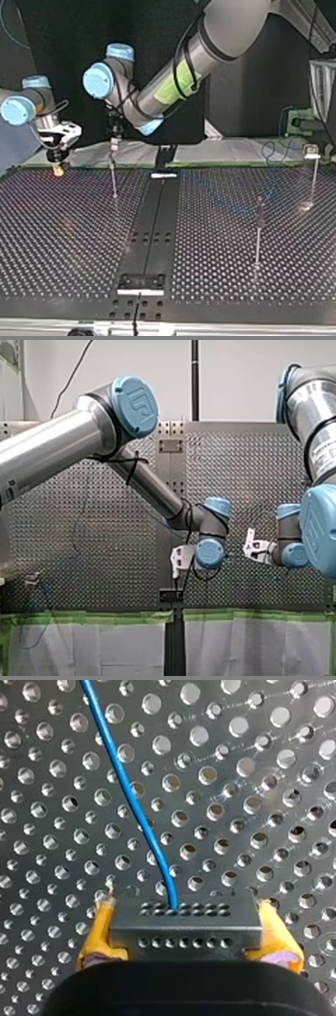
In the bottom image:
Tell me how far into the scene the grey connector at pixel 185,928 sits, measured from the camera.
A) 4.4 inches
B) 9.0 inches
A)
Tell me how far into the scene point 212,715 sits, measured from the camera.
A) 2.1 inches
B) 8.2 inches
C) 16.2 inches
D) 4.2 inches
B)
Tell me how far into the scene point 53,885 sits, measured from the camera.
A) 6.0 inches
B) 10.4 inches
B)
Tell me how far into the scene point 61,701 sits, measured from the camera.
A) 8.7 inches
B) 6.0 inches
A)
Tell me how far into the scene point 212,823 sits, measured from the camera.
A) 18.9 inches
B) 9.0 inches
B)
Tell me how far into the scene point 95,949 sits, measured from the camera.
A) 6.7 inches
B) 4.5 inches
B)
